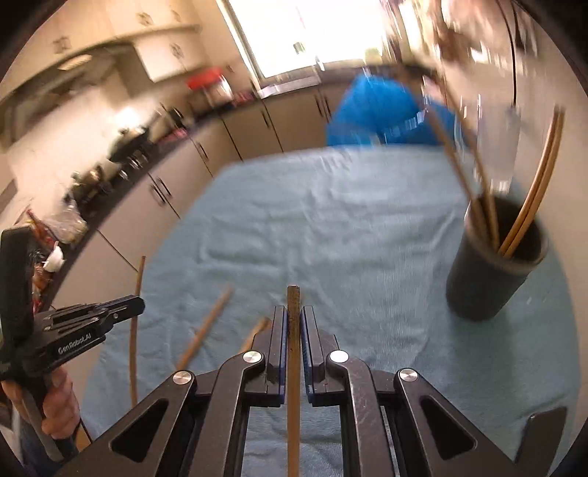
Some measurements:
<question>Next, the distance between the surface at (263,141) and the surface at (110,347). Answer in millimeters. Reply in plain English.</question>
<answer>Measured in 3D, the distance from the surface at (263,141) to the surface at (110,347) is 1520 millimeters.</answer>
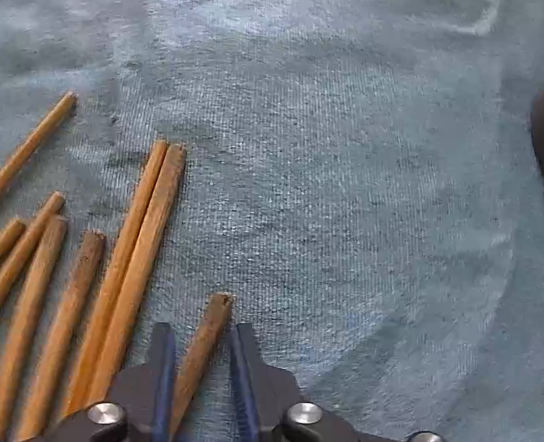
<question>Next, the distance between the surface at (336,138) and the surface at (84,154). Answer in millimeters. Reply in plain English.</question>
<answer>Measured in 3D, the distance from the surface at (336,138) to the surface at (84,154) is 96 millimeters.</answer>
